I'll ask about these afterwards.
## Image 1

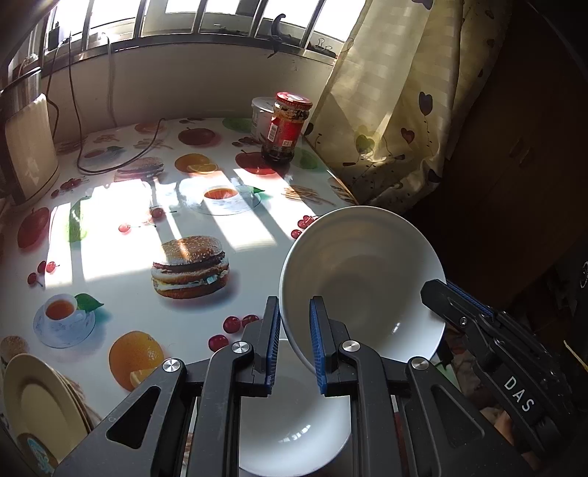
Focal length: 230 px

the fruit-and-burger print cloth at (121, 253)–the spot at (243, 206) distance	18.6 centimetres
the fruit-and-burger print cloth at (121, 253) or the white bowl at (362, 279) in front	the white bowl
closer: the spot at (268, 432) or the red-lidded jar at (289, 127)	the spot at (268, 432)
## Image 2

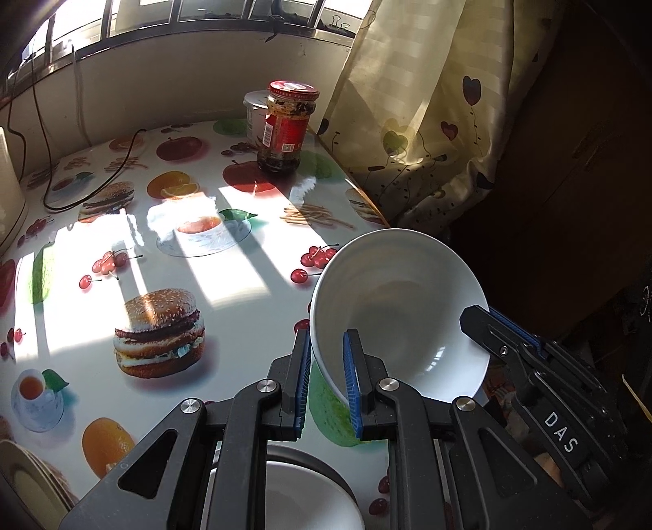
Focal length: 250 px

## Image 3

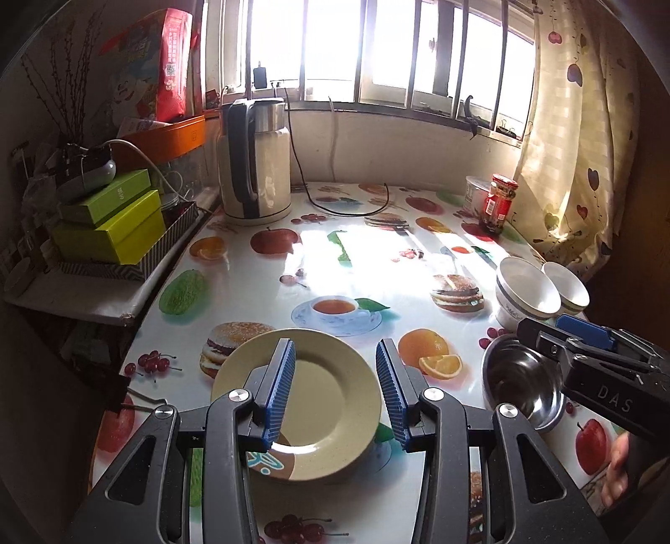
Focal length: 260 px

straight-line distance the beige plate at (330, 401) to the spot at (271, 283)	19.6 centimetres
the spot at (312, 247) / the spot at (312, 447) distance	31.1 centimetres
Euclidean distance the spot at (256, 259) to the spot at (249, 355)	19.5 centimetres
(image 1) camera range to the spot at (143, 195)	28.0 centimetres
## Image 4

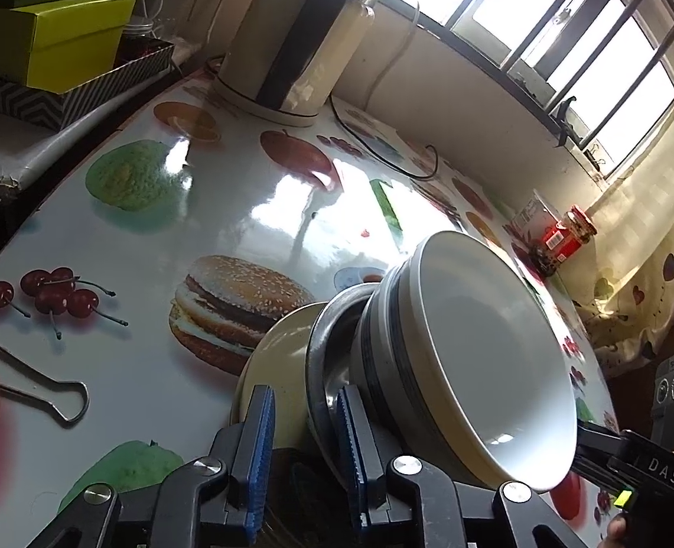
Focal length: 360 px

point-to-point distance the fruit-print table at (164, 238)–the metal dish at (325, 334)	13.5 centimetres
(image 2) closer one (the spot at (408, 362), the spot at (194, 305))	the spot at (408, 362)
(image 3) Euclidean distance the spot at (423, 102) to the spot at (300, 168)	40.3 centimetres
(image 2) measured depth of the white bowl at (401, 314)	15.8 centimetres
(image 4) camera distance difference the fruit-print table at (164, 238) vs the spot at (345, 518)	8.1 centimetres
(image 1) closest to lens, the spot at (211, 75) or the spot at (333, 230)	the spot at (333, 230)
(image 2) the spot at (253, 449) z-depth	5.1 centimetres
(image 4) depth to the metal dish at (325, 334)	13.9 centimetres
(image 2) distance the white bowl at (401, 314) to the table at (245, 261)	16.7 centimetres
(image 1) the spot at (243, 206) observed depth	32.5 centimetres
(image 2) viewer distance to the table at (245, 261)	25.1 centimetres
